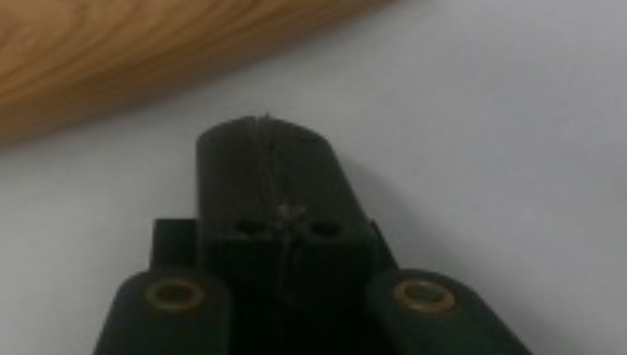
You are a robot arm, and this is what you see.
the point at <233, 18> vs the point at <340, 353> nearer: the point at <340, 353>
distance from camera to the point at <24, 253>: 10.9 cm
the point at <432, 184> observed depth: 12.4 cm
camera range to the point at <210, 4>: 9.9 cm
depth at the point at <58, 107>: 9.4 cm
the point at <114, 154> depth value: 11.5 cm
